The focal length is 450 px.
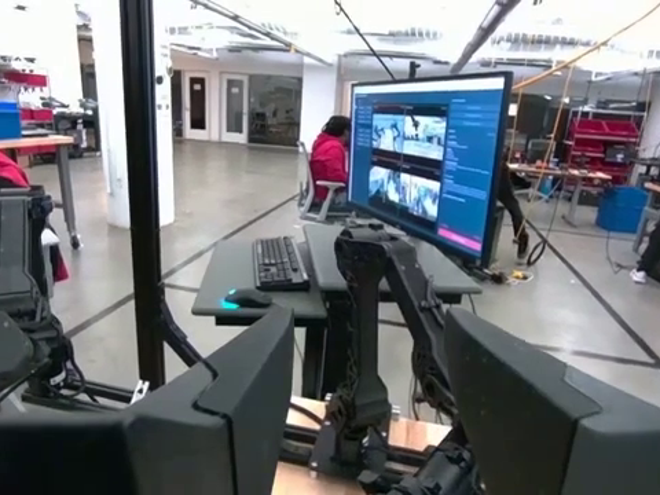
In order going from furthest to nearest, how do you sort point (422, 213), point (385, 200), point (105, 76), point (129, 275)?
point (105, 76)
point (129, 275)
point (385, 200)
point (422, 213)

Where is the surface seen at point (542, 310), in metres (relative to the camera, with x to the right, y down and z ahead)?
(1.675, 0.494, 3.510)

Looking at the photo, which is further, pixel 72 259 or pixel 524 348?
pixel 72 259

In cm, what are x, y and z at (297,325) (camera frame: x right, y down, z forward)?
(-8.5, 20.5, 117.5)

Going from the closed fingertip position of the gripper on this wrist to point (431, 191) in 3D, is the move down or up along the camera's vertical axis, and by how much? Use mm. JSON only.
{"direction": "up", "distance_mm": 162}

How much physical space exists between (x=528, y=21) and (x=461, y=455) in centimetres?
574.5

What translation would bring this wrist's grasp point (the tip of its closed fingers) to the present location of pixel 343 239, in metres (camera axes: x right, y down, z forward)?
(0.010, -0.030, 0.567)

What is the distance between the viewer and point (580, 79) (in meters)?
5.31

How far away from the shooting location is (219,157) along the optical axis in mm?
6009

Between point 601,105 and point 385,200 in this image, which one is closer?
point 385,200

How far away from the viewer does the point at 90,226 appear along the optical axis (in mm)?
4267

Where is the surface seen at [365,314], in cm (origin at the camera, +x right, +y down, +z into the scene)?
(5.4, 10.3, 68.7)

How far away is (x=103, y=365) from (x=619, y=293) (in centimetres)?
411.5

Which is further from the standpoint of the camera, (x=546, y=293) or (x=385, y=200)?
(x=546, y=293)

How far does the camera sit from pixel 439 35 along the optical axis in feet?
16.95

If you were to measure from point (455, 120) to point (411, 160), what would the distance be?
0.636ft

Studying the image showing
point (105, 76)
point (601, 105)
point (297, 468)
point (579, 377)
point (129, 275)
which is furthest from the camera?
point (601, 105)

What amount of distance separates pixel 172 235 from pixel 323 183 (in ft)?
5.43

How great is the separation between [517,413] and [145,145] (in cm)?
67.7

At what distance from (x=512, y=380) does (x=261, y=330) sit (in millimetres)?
48

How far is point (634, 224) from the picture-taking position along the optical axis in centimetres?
551.2

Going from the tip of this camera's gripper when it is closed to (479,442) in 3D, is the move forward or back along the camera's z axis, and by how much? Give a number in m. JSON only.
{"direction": "back", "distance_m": 0.023}

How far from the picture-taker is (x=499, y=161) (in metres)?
0.95

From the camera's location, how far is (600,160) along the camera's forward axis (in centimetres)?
559.7

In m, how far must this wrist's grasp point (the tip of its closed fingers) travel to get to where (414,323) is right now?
0.47

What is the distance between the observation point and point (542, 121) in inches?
216.94

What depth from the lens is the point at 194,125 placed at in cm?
572.5
